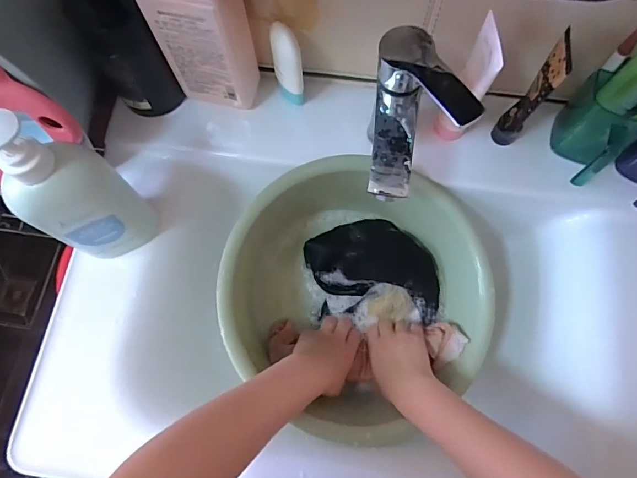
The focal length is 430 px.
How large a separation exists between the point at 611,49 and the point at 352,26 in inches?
10.66

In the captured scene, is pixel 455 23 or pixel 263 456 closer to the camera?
pixel 263 456

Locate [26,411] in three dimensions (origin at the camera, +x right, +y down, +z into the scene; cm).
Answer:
(-31.3, 18.4, 46.0)

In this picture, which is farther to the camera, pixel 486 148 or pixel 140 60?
pixel 486 148

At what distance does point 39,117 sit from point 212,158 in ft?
0.63

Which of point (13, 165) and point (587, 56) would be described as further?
point (587, 56)

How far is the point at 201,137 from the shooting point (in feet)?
1.79

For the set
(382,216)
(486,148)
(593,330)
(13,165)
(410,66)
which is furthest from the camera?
(382,216)

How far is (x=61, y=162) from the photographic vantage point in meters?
0.37

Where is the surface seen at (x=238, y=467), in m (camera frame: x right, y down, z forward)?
(-0.064, 0.183, 0.344)

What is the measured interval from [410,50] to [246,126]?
9.87 inches

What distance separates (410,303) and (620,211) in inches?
10.30

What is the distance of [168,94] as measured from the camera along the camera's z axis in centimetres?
52.6

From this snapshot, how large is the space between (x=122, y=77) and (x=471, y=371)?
515mm

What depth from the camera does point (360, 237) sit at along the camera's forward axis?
56.7 centimetres

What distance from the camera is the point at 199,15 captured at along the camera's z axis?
39.5cm

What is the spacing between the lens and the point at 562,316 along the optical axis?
0.52 meters

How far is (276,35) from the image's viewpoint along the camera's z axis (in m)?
0.46

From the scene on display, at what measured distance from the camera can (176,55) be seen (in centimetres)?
46.5

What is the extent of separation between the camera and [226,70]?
0.47m

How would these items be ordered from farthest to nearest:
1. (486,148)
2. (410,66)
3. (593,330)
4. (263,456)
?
1. (486,148)
2. (593,330)
3. (263,456)
4. (410,66)

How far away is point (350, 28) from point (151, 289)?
1.263 ft

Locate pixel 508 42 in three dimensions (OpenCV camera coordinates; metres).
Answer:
(0.205, -0.213, 0.464)
